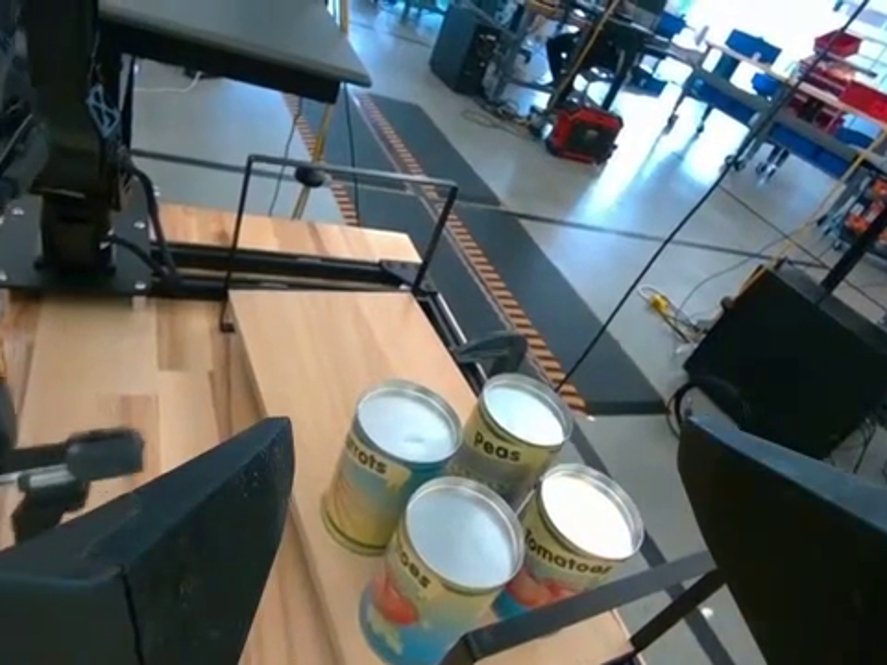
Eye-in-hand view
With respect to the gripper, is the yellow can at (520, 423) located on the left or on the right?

right

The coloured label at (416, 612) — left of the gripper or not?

Yes.

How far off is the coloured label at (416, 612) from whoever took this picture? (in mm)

314

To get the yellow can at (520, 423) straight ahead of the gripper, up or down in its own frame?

down

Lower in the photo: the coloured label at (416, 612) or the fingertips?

The coloured label at (416, 612).

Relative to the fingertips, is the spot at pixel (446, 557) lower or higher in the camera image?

Lower.

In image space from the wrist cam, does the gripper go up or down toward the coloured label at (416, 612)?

down

